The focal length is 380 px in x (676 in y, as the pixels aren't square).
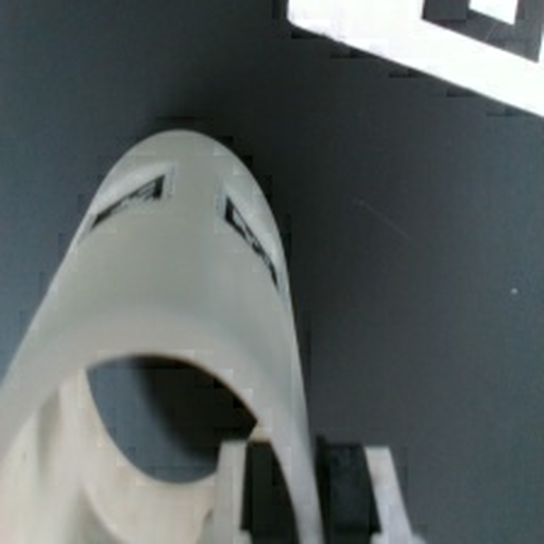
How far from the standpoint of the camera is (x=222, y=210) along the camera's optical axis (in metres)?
0.088

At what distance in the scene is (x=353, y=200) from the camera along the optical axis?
161mm

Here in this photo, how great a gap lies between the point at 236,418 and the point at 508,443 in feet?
0.399

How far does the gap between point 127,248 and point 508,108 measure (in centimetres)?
15.2

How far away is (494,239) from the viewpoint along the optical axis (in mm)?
162

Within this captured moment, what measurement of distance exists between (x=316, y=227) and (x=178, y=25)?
72mm

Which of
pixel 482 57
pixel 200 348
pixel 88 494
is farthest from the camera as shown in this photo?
pixel 482 57

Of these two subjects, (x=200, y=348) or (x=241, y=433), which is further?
(x=241, y=433)

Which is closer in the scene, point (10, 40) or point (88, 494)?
point (88, 494)

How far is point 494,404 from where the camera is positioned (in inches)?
6.69

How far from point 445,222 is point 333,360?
0.057 m

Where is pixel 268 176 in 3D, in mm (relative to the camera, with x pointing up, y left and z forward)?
(22, 3, 160)

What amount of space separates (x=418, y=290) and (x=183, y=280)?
0.124 metres

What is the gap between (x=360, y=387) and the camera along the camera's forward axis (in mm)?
170

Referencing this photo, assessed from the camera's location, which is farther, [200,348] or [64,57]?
[64,57]

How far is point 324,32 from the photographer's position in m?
0.153

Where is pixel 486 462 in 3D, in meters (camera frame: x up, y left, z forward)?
(-0.049, -0.095, 0.173)

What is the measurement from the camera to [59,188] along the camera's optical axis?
161 millimetres

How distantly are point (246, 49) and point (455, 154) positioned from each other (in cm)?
8.9

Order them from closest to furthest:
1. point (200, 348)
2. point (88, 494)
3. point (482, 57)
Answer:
1. point (200, 348)
2. point (88, 494)
3. point (482, 57)

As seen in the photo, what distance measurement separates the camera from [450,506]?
0.576 feet

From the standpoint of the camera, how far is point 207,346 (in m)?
0.064

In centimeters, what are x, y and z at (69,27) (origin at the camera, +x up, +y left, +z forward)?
(5.4, 8.3, 15.4)
